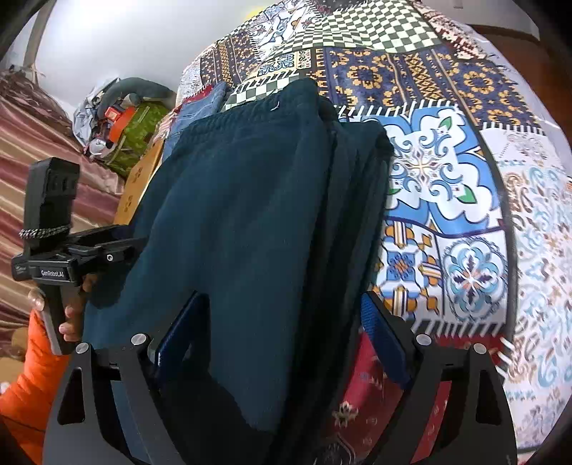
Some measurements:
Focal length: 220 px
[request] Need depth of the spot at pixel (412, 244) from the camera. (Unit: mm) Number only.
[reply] 121
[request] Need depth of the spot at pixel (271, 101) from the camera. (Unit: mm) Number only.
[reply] 140
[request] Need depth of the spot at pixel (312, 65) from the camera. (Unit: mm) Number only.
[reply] 198
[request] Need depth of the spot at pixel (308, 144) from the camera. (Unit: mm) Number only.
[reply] 110
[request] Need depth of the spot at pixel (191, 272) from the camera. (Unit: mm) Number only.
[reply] 117
